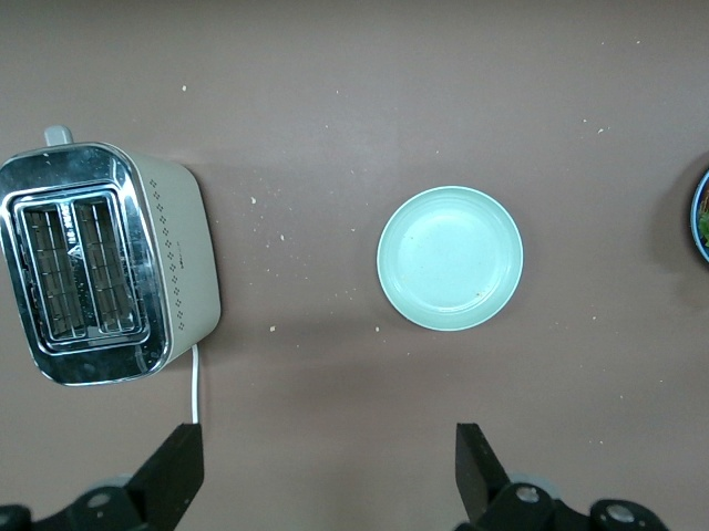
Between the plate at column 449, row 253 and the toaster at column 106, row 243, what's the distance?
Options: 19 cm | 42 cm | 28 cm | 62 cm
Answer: 42 cm
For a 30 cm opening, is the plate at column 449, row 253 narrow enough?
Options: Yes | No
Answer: Yes
